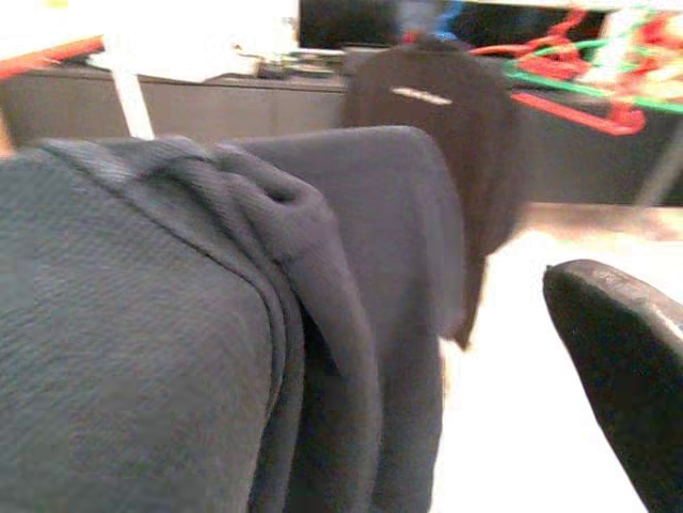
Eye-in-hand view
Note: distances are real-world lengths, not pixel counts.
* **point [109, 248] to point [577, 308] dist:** 8.5 cm
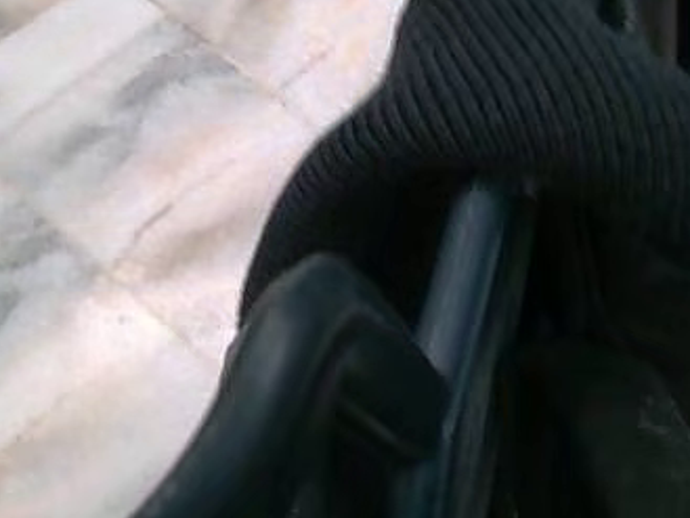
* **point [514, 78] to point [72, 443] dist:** 89.5 cm
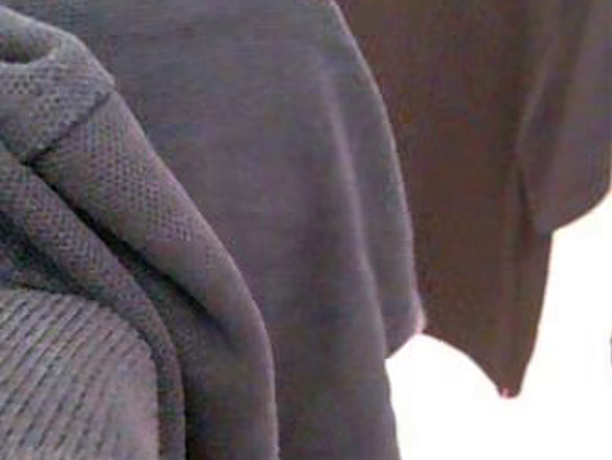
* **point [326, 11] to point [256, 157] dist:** 3.0 cm
